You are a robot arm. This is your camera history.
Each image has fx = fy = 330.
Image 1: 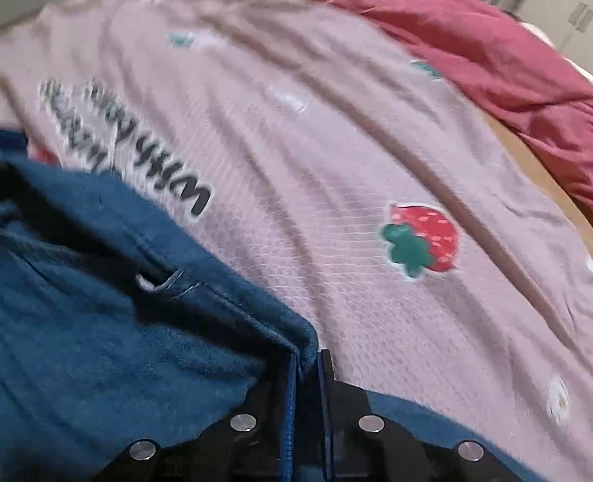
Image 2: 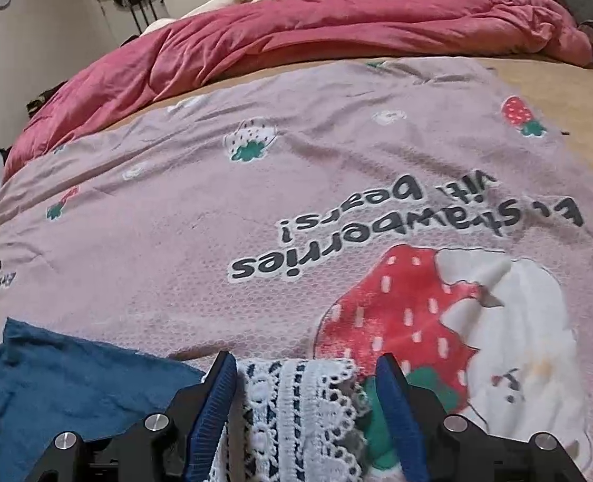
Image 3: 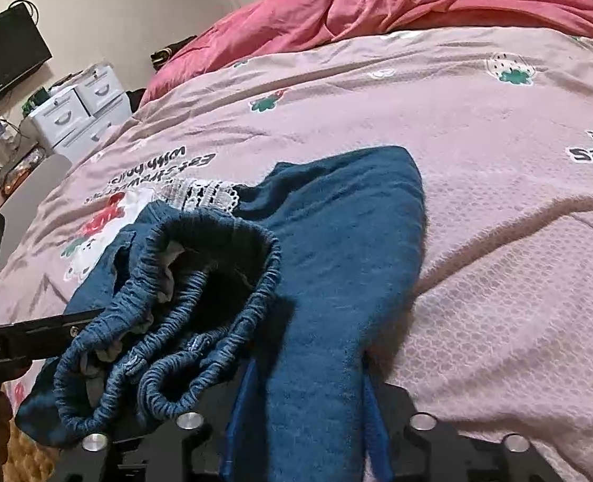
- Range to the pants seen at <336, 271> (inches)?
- Around 5.3 inches
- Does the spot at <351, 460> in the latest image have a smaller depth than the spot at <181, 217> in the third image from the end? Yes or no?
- Yes
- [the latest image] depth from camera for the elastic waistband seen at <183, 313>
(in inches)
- Around 5.1 inches
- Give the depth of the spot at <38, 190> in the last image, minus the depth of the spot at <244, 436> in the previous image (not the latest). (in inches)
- 37.1 inches
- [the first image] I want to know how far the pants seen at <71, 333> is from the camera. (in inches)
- Around 4.1 inches
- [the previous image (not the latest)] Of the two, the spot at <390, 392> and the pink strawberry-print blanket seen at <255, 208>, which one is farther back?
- The pink strawberry-print blanket seen at <255, 208>
